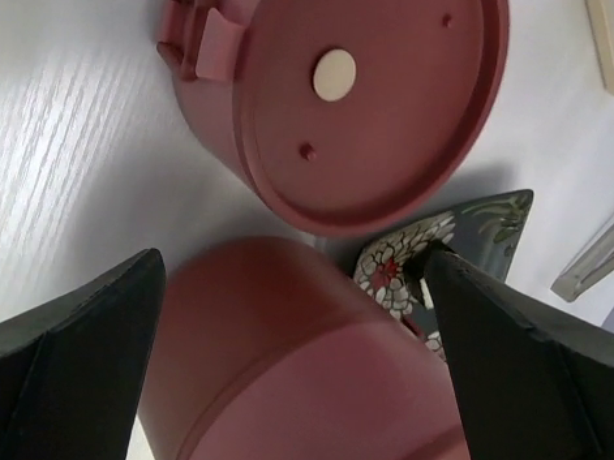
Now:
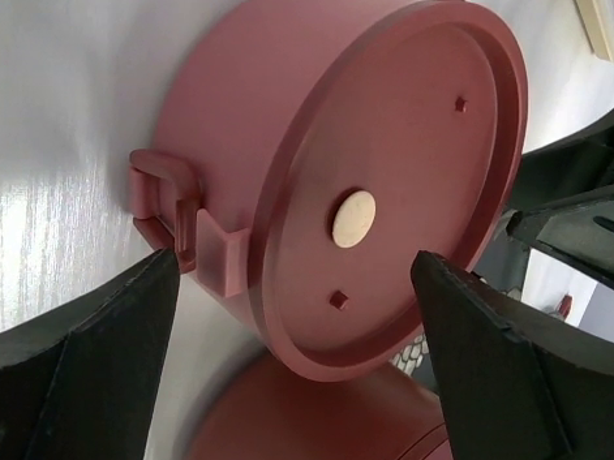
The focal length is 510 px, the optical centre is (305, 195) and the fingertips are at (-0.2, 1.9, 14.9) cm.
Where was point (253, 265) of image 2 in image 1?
[241, 59]
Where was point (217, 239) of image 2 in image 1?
[218, 24]
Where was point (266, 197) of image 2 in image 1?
[262, 9]
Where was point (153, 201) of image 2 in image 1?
[178, 28]
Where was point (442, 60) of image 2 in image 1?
out of view
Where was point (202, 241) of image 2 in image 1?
[206, 35]
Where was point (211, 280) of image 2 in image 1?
[204, 66]
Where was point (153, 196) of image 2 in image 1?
[179, 23]
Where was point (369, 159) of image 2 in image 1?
[356, 25]
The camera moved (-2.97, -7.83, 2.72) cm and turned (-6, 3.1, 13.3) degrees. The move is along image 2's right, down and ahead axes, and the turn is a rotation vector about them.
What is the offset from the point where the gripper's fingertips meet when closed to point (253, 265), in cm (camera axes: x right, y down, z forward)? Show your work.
Same point in image 1: (241, 59)
Lens distortion: small
With the camera's turn undone = (241, 59) rotated by (6, -3.1, -13.3) degrees = (173, 21)
Shift in y = 21 - 265 = -244 px
Pixels from centre = 21 - 195 = -174 px
Depth = (focal length * move down - pixels from centre * move ahead) / shift = (510 * (-7.83) - (-174) * 2.72) / (-244) = (-3993.3 - (-473.28)) / (-244) = -3520.02 / (-244) = 14.4 cm
Right of the camera = (x - centre x) * depth / focal length = (253 - 305) * 14.4 / 510 = -1.5 cm
Down from the camera = (y - centre y) * depth / focal length = (265 - 195) * 14.4 / 510 = 2.0 cm
Offset = (right, down, depth) - fingertips = (-1.5, 2.0, 14.4) - (-0.2, 1.9, 14.9) = (-1.3, 0.1, -0.5) cm
Between the fingers? yes
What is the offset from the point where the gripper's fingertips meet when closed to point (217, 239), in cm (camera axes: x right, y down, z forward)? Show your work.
Same point in image 1: (218, 24)
Lens distortion: small
With the camera's turn undone = (218, 24) rotated by (6, -3.1, -13.3) degrees = (140, -10)
Shift in y = -10 - 239 = -249 px
Pixels from centre = -10 - 195 = -205 px
Depth = (focal length * move down - pixels from centre * move ahead) / shift = (510 * (-7.83) - (-205) * 2.72) / (-249) = (-3993.3 - (-557.6)) / (-249) = -3435.7 / (-249) = 13.8 cm
Right of the camera = (x - centre x) * depth / focal length = (217 - 305) * 13.8 / 510 = -2.4 cm
Down from the camera = (y - centre y) * depth / focal length = (239 - 195) * 13.8 / 510 = 1.2 cm
Offset = (right, down, depth) - fingertips = (-2.4, 1.2, 13.8) - (-0.2, 1.9, 14.9) = (-2.2, -0.7, -1.1) cm
Between the fingers? maybe
